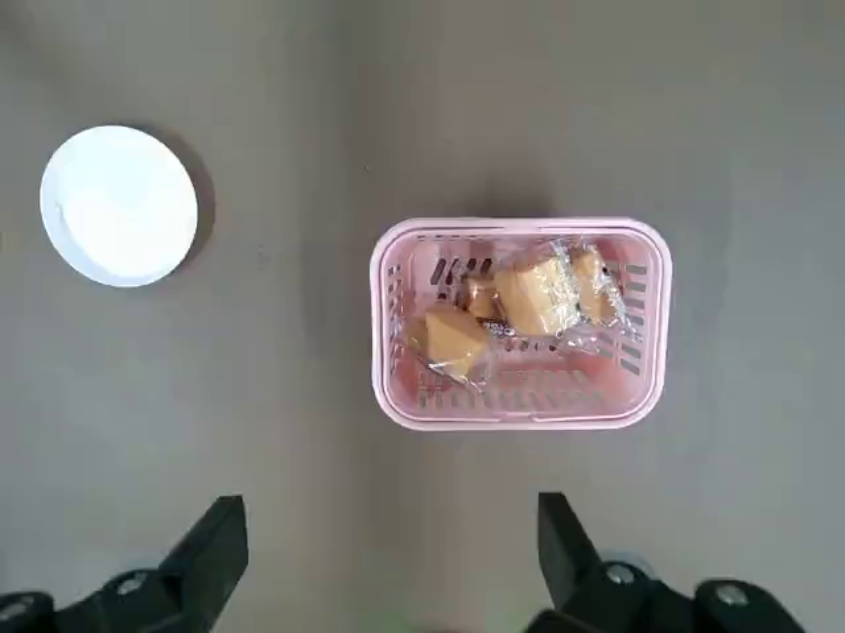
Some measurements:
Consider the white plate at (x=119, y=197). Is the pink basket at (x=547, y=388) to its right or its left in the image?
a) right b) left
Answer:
a
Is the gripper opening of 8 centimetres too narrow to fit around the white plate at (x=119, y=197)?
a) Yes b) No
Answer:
a
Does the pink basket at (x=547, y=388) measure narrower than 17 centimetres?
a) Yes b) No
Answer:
b
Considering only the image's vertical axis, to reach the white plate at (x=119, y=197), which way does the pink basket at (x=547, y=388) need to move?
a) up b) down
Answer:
a
